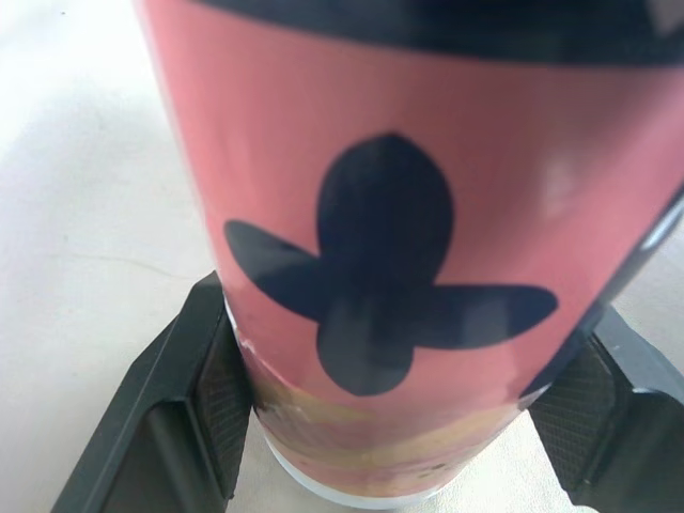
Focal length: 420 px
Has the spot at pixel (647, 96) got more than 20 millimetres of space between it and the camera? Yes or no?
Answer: yes
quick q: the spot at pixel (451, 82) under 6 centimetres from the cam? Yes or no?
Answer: yes
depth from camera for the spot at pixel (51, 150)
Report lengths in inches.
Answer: 5.9 inches
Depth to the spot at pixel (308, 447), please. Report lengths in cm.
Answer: 7.0 centimetres
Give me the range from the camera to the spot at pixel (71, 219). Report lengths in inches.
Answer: 5.1 inches
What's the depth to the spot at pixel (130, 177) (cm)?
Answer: 14.2 centimetres
